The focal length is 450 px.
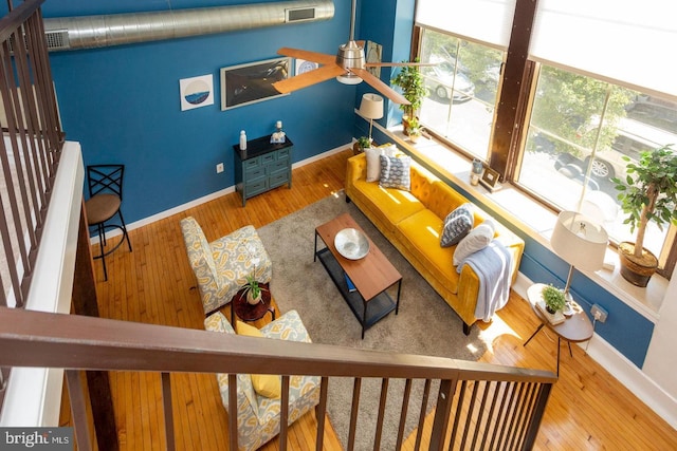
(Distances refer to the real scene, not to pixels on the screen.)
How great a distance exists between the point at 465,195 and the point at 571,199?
3.97 ft

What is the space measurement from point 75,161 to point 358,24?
5.07 m

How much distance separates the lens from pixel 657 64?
366 centimetres

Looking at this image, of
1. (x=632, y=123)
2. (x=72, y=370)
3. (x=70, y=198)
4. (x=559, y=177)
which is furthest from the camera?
(x=559, y=177)

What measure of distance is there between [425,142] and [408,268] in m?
1.98

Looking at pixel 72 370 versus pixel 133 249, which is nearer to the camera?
pixel 72 370

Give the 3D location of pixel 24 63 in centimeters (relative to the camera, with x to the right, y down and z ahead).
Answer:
(-135, -70, 196)

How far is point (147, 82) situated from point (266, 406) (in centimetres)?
376

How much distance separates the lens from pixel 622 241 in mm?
4430

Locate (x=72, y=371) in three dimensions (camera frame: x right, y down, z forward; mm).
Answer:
(-364, 200, 621)

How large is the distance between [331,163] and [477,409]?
177 inches

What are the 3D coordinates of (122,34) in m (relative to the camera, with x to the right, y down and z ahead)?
(-2.15, -1.90, 4.50)

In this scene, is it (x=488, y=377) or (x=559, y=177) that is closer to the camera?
(x=488, y=377)

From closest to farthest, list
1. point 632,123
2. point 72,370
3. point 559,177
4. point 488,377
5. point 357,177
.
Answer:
point 72,370, point 488,377, point 632,123, point 559,177, point 357,177

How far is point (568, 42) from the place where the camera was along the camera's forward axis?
4324 millimetres

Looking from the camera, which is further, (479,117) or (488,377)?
(479,117)

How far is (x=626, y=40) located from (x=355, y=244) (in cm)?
313

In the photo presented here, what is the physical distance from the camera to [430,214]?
18.3ft

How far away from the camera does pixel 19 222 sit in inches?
65.2

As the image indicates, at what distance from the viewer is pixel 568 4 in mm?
4230

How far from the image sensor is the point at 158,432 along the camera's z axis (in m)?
3.69

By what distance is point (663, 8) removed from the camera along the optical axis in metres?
3.55

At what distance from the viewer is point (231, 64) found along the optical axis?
18.5 feet
